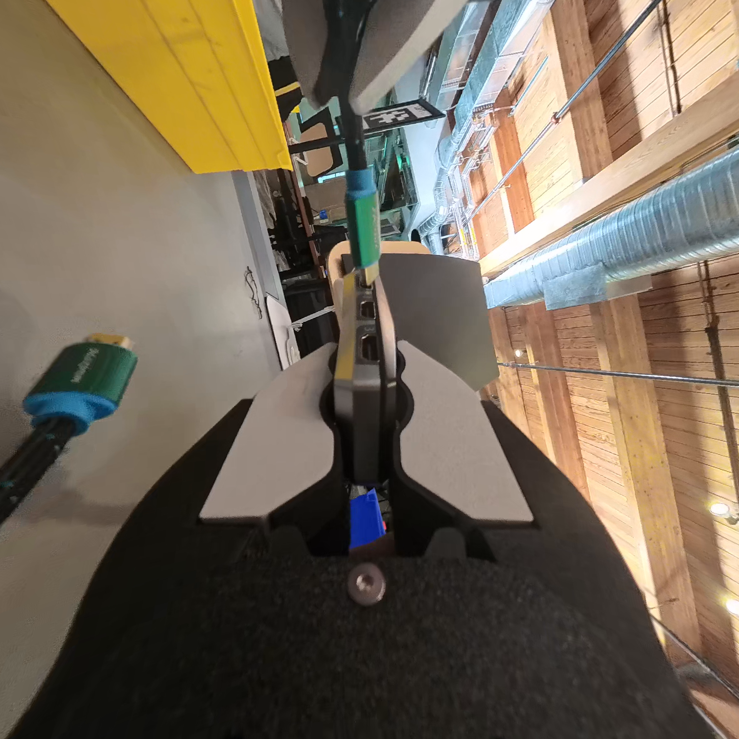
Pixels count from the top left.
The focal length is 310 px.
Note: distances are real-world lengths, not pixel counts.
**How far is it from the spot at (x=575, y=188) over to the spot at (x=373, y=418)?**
About 393.1 cm

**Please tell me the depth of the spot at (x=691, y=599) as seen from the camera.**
About 307.4 cm

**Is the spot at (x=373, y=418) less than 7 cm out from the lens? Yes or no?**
No

